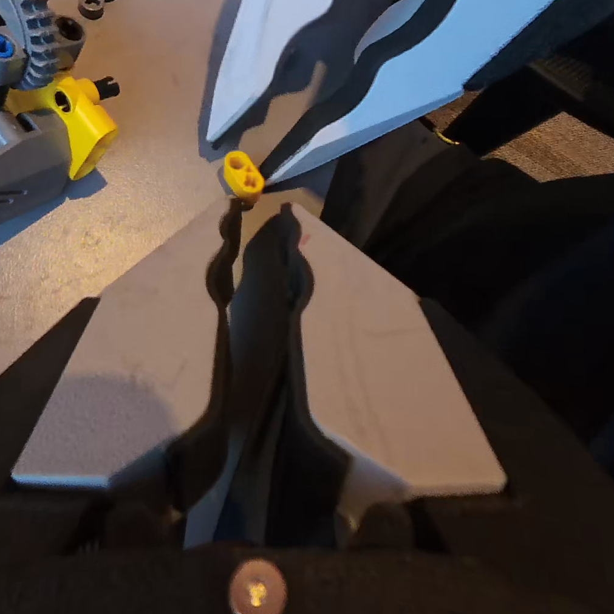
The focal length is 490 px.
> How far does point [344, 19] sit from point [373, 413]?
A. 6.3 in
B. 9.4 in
A.
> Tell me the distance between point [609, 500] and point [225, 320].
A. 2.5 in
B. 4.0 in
A.
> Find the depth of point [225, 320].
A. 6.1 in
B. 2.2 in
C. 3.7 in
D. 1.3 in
C.
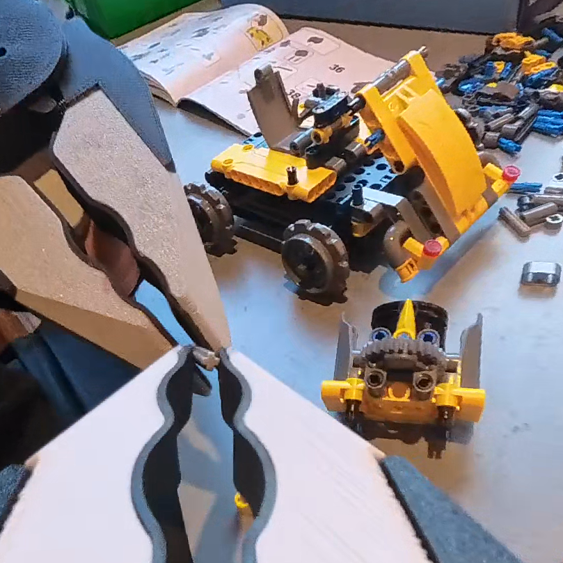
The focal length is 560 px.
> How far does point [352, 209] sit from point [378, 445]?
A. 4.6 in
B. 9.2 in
A.
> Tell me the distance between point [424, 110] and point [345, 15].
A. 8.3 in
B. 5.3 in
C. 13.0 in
C.
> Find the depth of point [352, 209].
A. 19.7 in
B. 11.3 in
B.
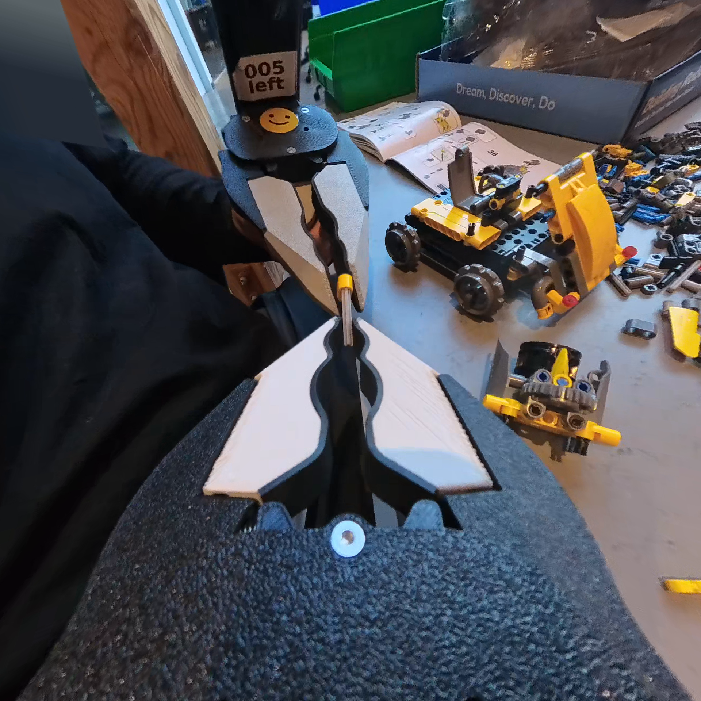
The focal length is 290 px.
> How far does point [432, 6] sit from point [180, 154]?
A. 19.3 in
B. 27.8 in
B.
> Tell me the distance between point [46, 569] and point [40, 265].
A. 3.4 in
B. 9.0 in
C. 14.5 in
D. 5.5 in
D.
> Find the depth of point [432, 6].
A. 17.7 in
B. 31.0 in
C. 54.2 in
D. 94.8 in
A.
